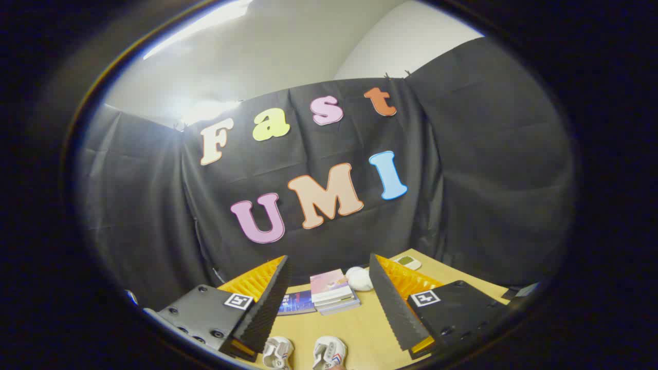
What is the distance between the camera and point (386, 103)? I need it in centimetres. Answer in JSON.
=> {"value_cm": 93.8}
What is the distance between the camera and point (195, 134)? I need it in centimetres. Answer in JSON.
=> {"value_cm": 76.9}
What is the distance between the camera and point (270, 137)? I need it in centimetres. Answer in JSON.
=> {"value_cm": 83.5}
